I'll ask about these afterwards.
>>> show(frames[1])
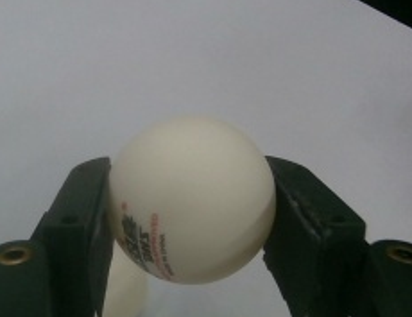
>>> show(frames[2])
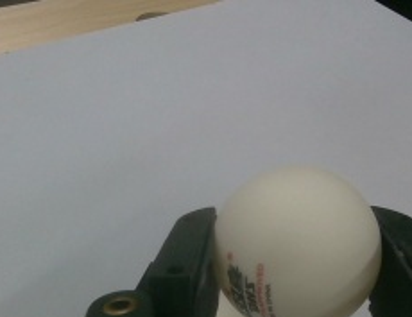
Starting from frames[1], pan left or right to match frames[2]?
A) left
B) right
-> A
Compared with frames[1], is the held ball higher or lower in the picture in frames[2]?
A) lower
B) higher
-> A
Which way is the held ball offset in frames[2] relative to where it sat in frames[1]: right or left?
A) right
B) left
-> A
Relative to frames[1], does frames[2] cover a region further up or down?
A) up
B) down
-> A
